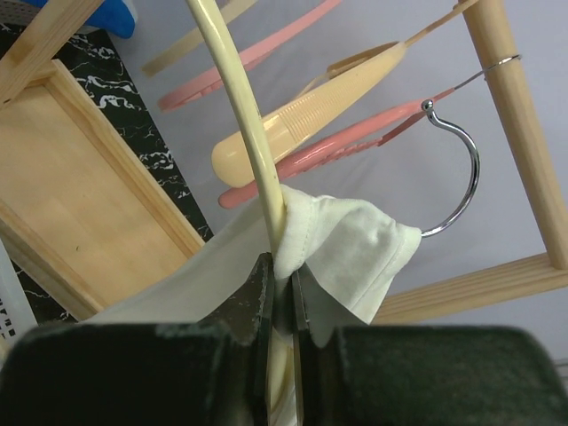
Prompt: Camera distance of the spot at pixel x=441, y=76?
Response: Maybe 52.9 centimeters.

Prompt: In the actual world, the spot at pixel x=525, y=24 is how far from the spot at pixel x=553, y=283?
Response: Looks like 35.6 centimeters.

Prompt: Say which is more distant from the camera: the spot at pixel x=260, y=350 or the spot at pixel x=525, y=24.
Response: The spot at pixel x=525, y=24, it's more distant.

Prompt: checking depth order, the spot at pixel x=553, y=283 or the spot at pixel x=231, y=264 nearer the camera?
Response: The spot at pixel x=231, y=264.

